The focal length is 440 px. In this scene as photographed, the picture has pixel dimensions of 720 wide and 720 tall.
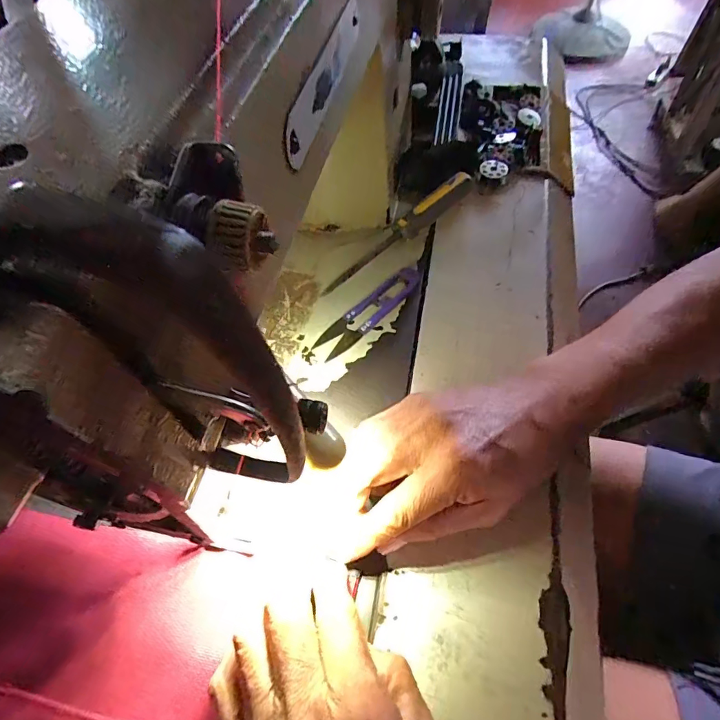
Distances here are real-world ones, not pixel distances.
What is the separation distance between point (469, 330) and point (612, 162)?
1.586 m

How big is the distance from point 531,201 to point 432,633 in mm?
344

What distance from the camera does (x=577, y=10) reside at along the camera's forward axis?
1854 millimetres

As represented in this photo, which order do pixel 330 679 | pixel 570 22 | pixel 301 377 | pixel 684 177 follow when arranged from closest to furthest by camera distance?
pixel 330 679 < pixel 301 377 < pixel 684 177 < pixel 570 22

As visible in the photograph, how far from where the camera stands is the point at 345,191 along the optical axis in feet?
1.318

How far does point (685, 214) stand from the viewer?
1321mm

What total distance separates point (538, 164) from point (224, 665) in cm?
45.2

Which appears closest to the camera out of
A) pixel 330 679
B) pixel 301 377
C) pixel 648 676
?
pixel 330 679

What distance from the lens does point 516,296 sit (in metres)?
0.342

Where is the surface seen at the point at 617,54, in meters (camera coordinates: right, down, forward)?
(1.096, -1.302, 1.893)

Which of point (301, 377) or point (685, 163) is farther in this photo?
point (685, 163)

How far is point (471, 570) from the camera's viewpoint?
24.3cm

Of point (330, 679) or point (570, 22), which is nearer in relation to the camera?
point (330, 679)

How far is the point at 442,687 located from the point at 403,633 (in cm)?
2.9

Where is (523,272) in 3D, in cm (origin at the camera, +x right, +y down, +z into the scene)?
(13.1, -7.0, 35.5)

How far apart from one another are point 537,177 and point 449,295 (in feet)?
0.534

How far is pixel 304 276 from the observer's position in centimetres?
36.5

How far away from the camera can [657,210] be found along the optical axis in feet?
4.522

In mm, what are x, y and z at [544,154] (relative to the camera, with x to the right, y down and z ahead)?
(176, -196, 423)

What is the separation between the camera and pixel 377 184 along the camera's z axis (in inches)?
15.16

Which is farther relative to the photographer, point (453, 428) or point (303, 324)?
point (303, 324)

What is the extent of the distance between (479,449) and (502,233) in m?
0.228

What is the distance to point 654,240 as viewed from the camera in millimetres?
1373
